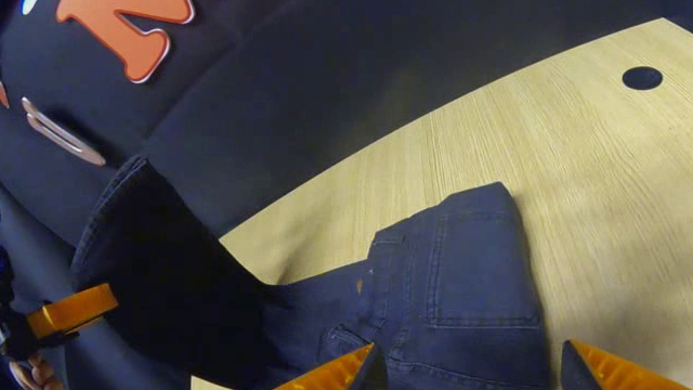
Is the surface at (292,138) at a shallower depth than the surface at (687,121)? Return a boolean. False
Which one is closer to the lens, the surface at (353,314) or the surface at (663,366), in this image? The surface at (663,366)
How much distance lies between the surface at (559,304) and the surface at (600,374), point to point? 7 inches
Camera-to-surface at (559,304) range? 9 inches
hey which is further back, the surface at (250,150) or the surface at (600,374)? The surface at (250,150)
